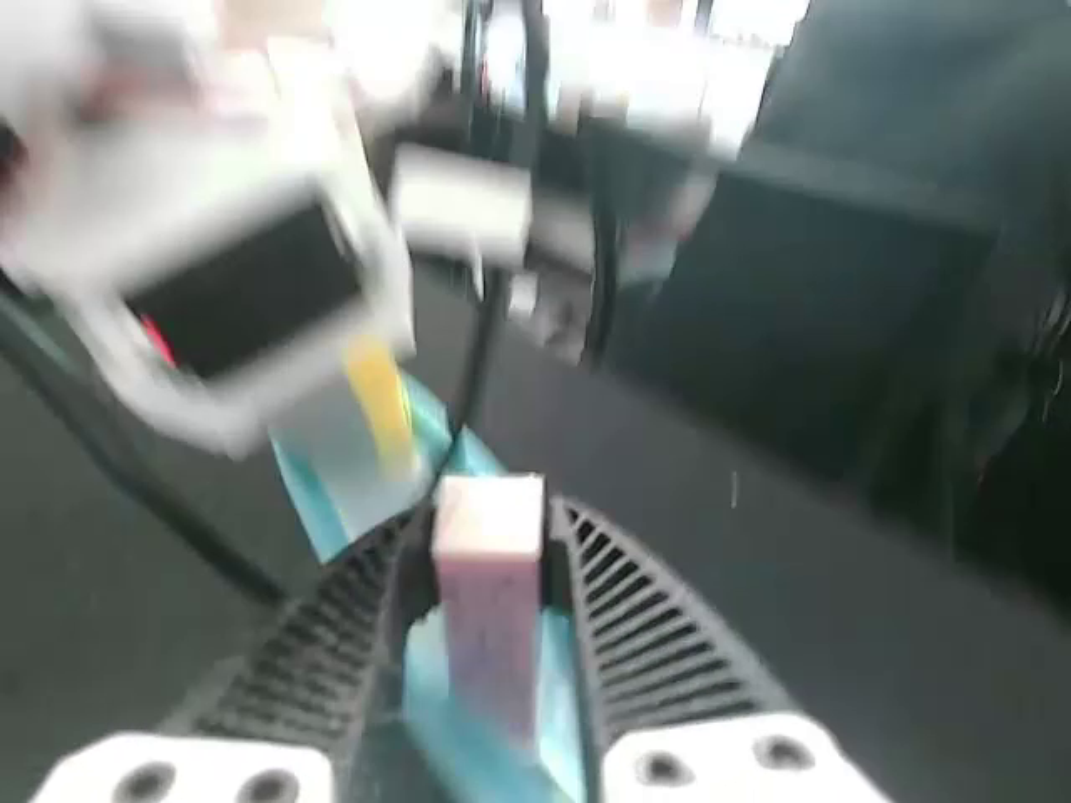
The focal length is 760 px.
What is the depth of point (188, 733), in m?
0.078
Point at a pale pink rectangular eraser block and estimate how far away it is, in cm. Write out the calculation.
Position in the image: (489, 628)
Edges: (445, 609), (540, 613)
Apparent size = √((540 − 445)² + (613 − 609)²) = 95 px
True size ≈ 1.6 cm
Depth = focal length × true size / apparent size = 760 × 1.6 / 95 = 12.8 cm
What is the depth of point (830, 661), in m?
0.376
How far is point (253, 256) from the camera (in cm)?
10.7
